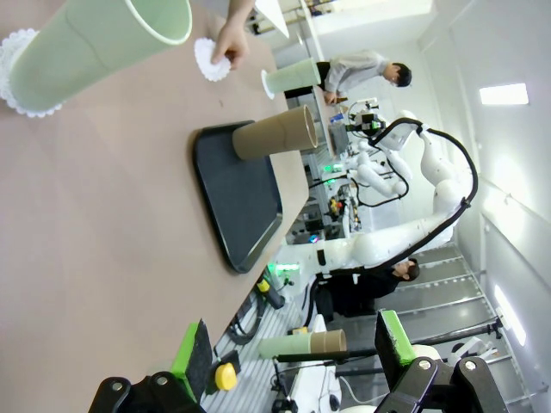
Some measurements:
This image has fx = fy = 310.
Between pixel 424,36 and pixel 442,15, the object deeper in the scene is pixel 424,36.
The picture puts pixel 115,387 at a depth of 0.3 ft.
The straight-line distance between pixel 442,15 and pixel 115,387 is 14.6 ft.
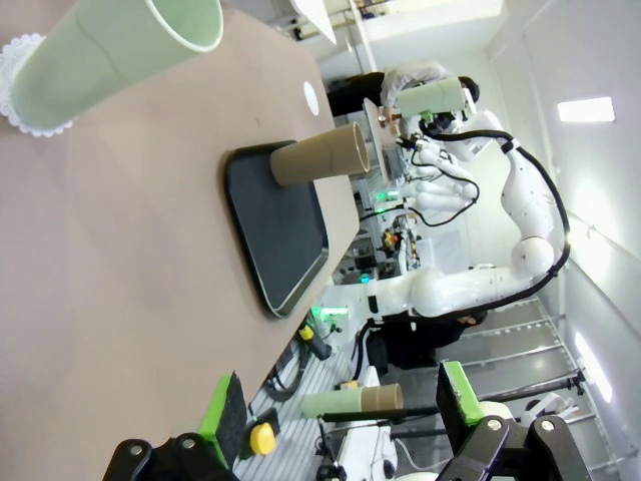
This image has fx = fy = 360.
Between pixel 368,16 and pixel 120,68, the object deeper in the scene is pixel 368,16.
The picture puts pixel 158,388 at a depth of 1.0 ft.
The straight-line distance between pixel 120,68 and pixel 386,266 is 8.1 ft.
